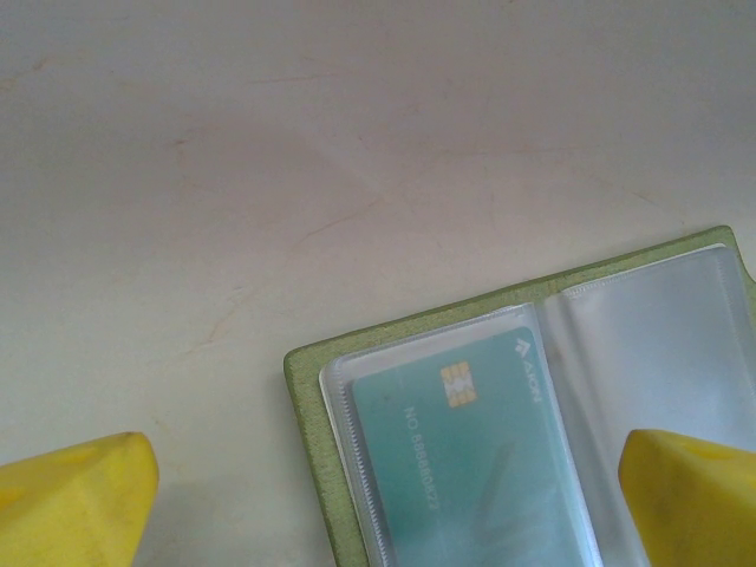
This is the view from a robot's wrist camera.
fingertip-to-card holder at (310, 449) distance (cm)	4
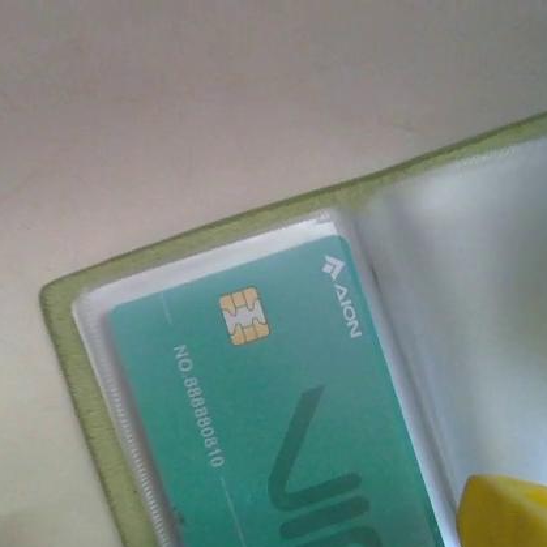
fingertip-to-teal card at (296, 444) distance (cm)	3
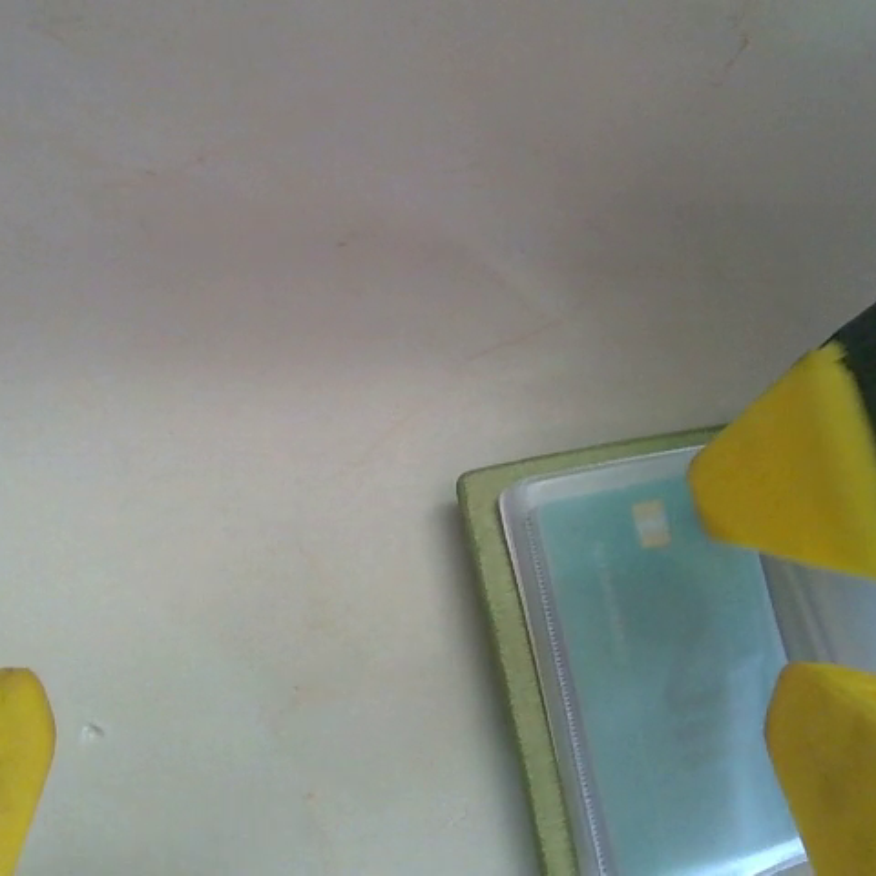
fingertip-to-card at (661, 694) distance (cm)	9
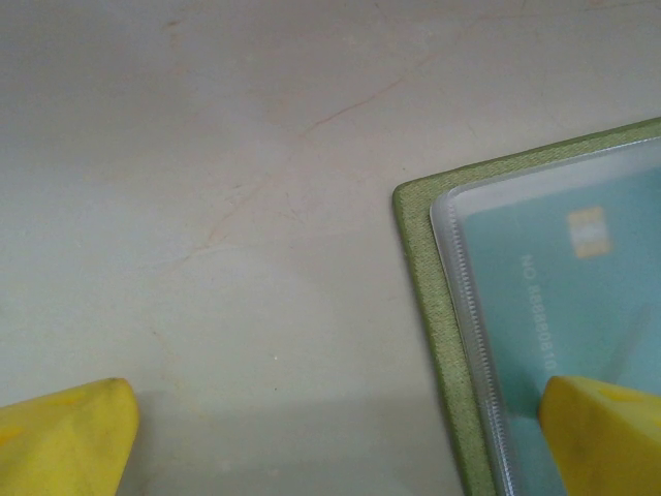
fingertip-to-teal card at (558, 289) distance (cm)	6
